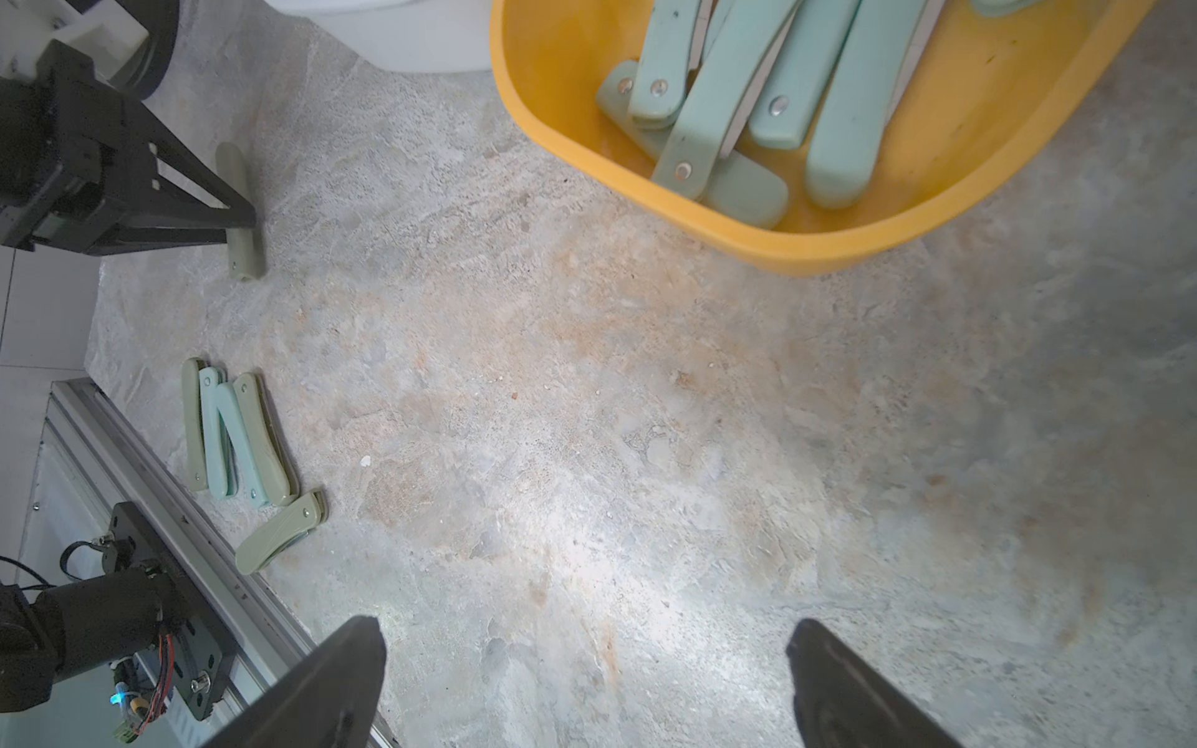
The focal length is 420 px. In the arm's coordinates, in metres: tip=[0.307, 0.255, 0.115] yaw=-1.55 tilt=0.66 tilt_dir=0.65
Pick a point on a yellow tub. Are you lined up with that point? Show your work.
Yellow tub: at (809, 256)
Going straight down, the gripper lands at: (679, 529)
Gap right in the image ~ 0.049 m
Gap up in the image ~ 0.084 m
Image right, in the arm's axes = (cos(yaw), sin(yaw)) = (cos(-1.55), sin(-1.55)) = (0.021, -1.000)
Image up, in the arm's axes = (-sin(yaw), cos(yaw)) = (1.000, 0.021)
Move = gap right * image right + gap up * image up = 0.049 * (0.021, -1.000) + 0.084 * (1.000, 0.021) = (0.085, -0.047) m
New position = tip + move = (0.307, 0.255) + (0.085, -0.047) = (0.392, 0.208) m
Distance to move = sqrt(0.085**2 + (-0.047)**2) = 0.097 m
Lined up (within 0.02 m)? 0.097 >= 0.02, so no
